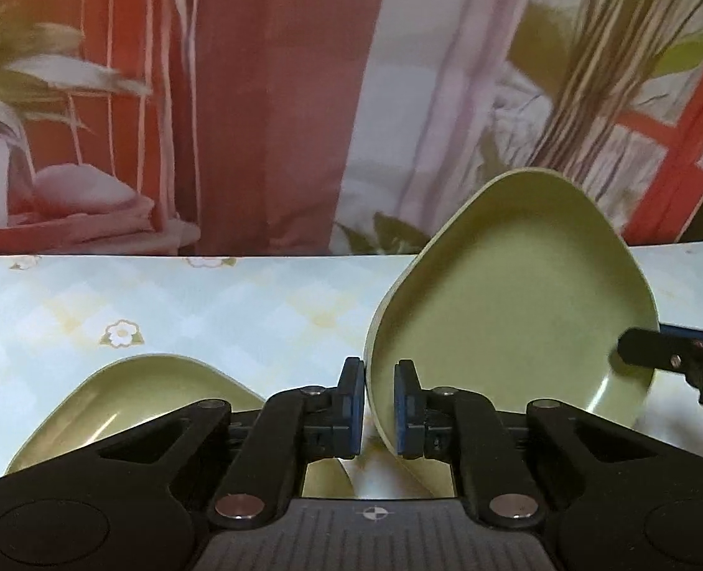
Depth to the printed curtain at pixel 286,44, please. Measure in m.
0.253 metres
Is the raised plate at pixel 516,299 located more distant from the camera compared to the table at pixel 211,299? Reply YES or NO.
NO
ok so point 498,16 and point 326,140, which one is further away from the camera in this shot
point 326,140
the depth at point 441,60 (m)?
0.273 metres
